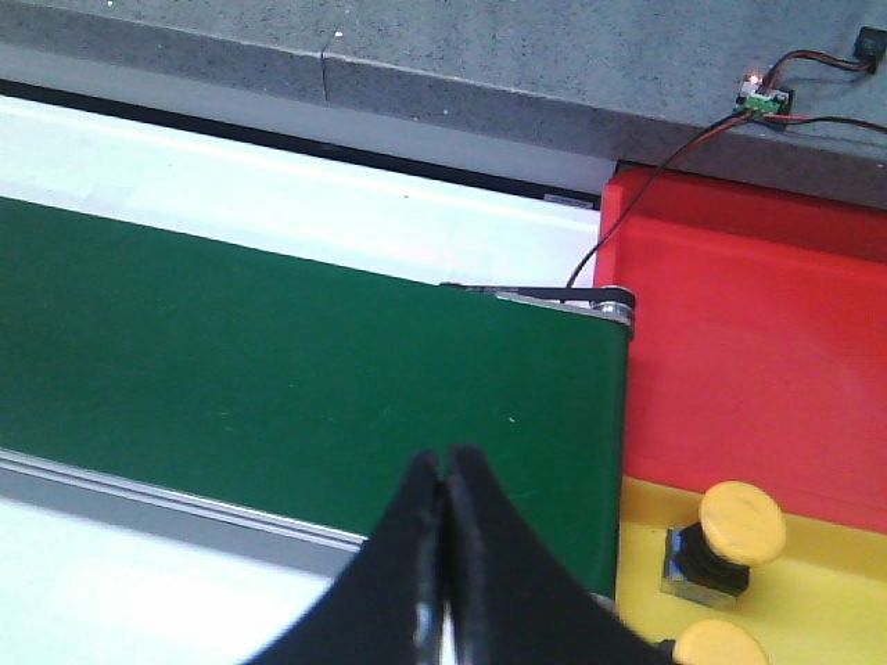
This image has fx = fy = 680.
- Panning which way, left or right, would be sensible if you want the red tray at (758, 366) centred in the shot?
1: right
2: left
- 1
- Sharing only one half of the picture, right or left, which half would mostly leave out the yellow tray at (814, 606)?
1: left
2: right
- 1
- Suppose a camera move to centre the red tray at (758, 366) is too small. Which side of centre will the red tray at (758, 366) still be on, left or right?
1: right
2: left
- 1
